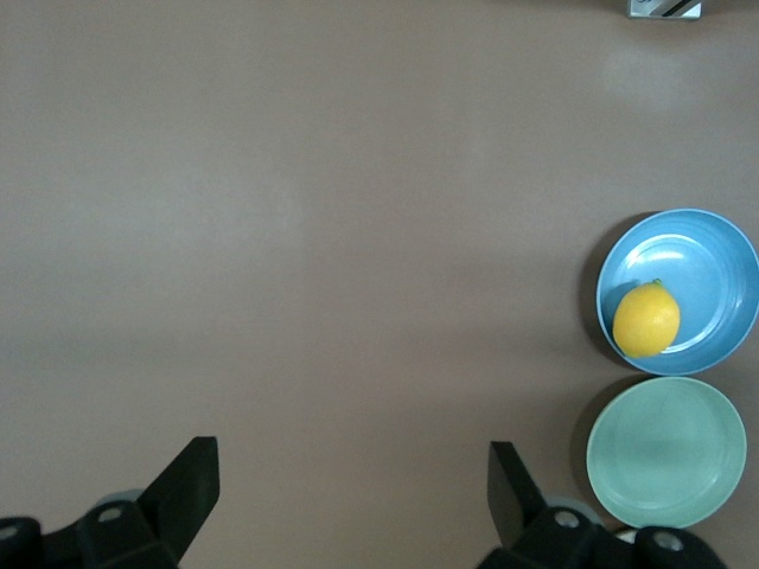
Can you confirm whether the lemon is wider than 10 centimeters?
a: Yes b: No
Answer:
b
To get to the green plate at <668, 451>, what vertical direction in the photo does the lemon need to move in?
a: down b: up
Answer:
a
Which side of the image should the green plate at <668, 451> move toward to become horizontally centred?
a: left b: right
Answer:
a
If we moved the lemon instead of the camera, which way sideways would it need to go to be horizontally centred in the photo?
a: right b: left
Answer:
b
